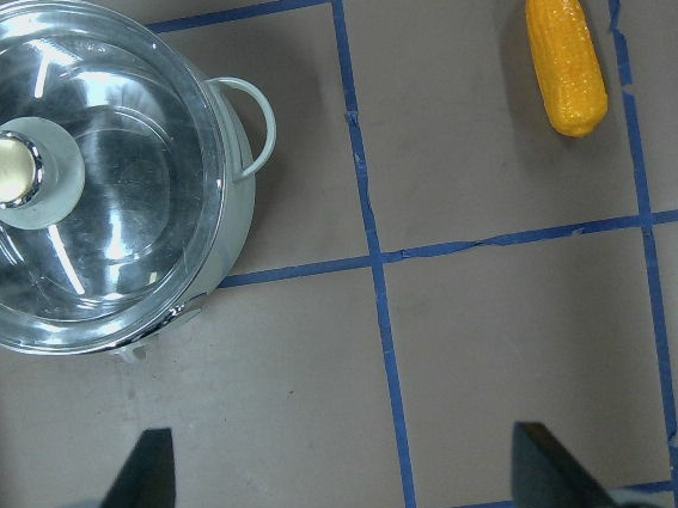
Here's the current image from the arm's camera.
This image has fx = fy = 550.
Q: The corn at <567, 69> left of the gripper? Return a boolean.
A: False
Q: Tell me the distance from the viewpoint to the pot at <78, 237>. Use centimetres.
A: Along the camera's viewing axis, the pot at <78, 237> is 47.3 centimeters out.
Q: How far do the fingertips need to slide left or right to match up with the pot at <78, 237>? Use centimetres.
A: Taken left-right from the claw, the pot at <78, 237> is located 20.1 centimeters left.
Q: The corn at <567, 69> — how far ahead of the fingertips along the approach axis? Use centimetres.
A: In the gripper's forward direction, the gap from the tips to the corn at <567, 69> measures 29.9 centimeters.
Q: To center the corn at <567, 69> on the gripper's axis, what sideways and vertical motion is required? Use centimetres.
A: The alignment correction needed for the corn at <567, 69> in the gripper's frame is 20.3 centimeters right and 16.6 centimeters up.
